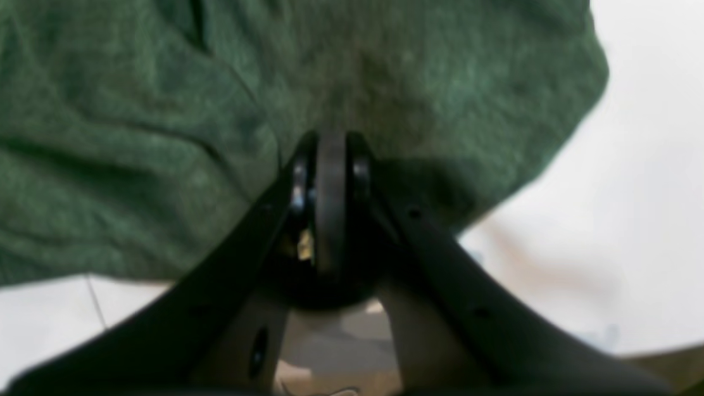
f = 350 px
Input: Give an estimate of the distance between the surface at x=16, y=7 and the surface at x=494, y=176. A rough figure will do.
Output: 171 mm
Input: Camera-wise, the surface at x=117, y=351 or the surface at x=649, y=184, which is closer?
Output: The surface at x=117, y=351
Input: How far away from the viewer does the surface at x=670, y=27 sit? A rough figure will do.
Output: 106 mm
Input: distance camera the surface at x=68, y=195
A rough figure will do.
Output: 124 mm
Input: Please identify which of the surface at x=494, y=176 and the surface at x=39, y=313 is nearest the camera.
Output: The surface at x=494, y=176
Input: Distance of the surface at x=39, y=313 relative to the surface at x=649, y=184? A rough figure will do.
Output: 241 mm
